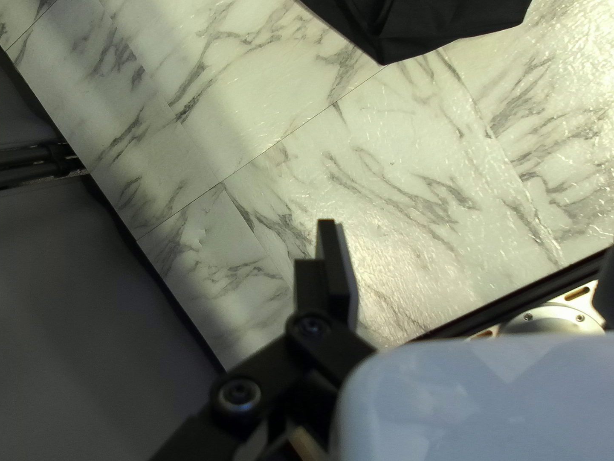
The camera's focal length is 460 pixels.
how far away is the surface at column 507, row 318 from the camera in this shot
58.3 cm.
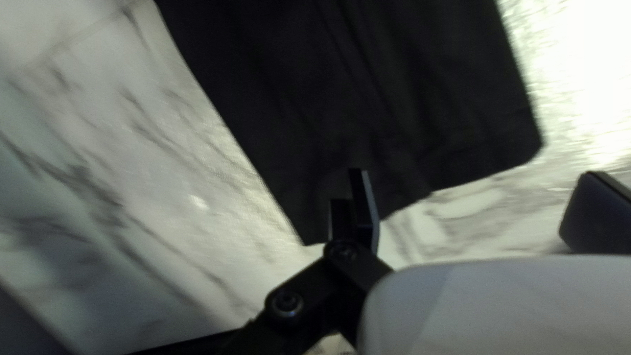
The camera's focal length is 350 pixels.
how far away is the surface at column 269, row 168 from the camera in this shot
28.0 cm.
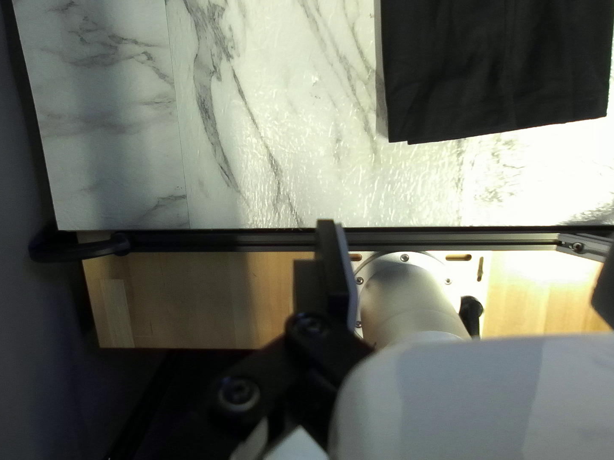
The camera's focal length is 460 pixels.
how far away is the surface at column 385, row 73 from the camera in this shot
44.5 cm.
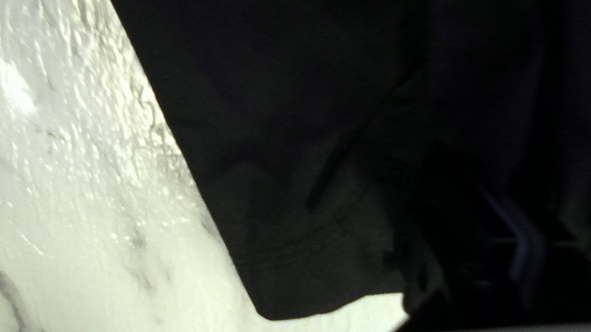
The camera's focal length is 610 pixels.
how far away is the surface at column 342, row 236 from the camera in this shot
18.8 cm.
